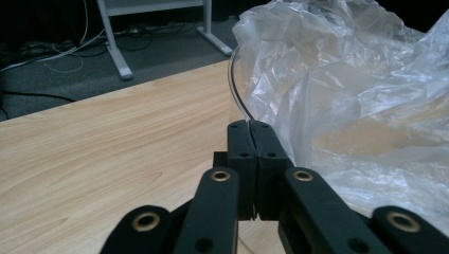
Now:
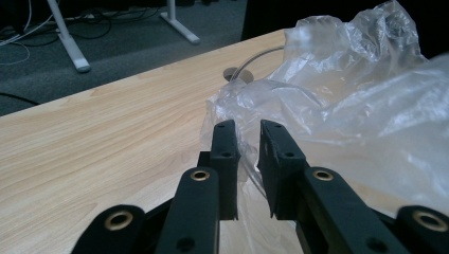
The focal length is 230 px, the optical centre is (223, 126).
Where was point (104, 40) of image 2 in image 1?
[145, 52]
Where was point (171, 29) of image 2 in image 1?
[206, 42]
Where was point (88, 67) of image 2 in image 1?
[131, 75]
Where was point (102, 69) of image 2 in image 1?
[143, 77]
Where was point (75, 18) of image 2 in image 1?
[122, 32]
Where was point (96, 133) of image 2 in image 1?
[158, 116]
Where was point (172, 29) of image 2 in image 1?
[207, 42]
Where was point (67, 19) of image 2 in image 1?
[115, 33]
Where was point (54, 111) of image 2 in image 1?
[123, 97]
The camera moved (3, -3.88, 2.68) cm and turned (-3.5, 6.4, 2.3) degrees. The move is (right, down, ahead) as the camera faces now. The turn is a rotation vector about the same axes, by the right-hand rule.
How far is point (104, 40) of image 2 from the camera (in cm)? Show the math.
In image 1: (145, 52)
Lens distortion: small
Without the rotation = (145, 52) rotated by (3.5, -6.4, -2.3) degrees = (109, 36)
Disparity in x = 109 - 104 = 5 px, too small to triangulate
Depth by eye ≈ 151.8 cm
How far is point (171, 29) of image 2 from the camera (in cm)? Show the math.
In image 1: (206, 42)
Lens distortion: small
Without the rotation = (206, 42) rotated by (3.5, -6.4, -2.3) degrees = (175, 26)
Disparity in x = 175 - 171 = 4 px, too small to triangulate
Depth by eye ≈ 173.3 cm
